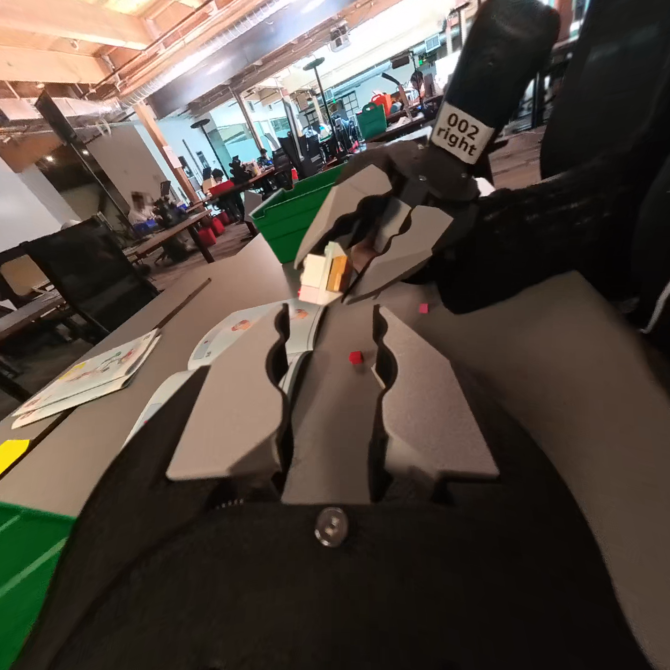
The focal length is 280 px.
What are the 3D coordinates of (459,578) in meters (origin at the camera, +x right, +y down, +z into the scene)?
(0.020, 0.038, 0.044)

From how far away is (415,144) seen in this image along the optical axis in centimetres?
21.6

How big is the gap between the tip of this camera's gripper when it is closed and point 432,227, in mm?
86

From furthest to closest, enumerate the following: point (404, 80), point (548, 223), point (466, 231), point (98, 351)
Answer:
point (404, 80)
point (98, 351)
point (548, 223)
point (466, 231)

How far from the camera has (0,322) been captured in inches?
74.82

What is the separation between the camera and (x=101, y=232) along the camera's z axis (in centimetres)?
173.9

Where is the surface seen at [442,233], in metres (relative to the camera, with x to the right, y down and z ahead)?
(0.068, -0.065, 0.179)

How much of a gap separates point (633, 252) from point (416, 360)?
20.7 cm

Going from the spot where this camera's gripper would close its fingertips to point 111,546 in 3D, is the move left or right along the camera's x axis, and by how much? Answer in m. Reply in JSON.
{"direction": "left", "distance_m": 0.041}

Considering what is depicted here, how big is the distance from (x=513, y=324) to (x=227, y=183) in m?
4.910

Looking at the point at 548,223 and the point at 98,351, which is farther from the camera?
the point at 98,351

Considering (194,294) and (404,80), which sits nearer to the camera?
(194,294)

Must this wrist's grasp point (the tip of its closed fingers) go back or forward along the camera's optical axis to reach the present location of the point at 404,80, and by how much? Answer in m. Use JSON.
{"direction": "forward", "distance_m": 4.528}

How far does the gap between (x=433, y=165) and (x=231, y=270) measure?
53.0cm

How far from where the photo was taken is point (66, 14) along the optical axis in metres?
3.682

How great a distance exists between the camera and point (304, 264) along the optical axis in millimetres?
145

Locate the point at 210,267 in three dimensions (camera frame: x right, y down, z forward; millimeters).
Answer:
(-323, -176, 732)

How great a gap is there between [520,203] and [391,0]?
7010 millimetres

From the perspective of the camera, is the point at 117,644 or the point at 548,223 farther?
the point at 548,223

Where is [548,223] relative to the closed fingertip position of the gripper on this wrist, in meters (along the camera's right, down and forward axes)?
(0.191, -0.085, 0.099)

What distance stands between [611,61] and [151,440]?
1.047 meters

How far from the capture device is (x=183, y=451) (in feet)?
0.219

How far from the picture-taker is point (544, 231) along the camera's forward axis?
0.252 m

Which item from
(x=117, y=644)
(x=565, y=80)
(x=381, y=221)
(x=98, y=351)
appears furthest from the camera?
(x=565, y=80)

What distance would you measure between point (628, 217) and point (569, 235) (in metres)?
0.038

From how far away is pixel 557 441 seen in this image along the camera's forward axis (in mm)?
148

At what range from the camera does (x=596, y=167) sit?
0.243m
